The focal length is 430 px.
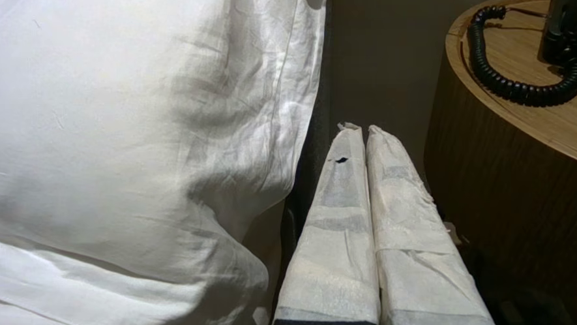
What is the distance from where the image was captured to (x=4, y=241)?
272 mm

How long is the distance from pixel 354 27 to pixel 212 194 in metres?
0.526

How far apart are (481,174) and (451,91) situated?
0.087m

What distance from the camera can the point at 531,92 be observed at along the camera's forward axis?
0.353 meters

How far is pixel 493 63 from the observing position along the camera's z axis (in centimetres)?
41.9

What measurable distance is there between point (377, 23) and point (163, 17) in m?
0.477

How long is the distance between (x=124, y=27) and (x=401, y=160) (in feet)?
0.869

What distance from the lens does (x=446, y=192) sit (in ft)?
1.467

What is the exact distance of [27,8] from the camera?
318 millimetres

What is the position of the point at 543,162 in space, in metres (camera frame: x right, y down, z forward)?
(0.201, 0.000, 0.318)

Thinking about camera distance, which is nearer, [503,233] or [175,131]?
[175,131]

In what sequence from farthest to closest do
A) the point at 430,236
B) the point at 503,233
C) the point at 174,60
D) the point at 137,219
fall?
the point at 503,233, the point at 174,60, the point at 137,219, the point at 430,236

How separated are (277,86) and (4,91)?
0.690 ft

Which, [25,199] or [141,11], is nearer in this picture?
[25,199]

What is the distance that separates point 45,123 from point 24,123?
1.1cm

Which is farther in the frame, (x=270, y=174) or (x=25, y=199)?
(x=270, y=174)

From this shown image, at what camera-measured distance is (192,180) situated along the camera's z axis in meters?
0.273

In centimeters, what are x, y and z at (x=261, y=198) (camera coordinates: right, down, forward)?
(-2.1, 2.9, 34.7)

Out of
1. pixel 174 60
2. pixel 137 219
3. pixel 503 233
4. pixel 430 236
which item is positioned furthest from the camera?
pixel 503 233

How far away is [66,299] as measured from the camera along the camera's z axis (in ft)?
0.831

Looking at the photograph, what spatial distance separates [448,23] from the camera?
0.694 meters

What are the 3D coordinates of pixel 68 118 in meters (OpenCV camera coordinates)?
(-0.131, -0.027, 0.268)

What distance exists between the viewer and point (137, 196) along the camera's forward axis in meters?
0.258
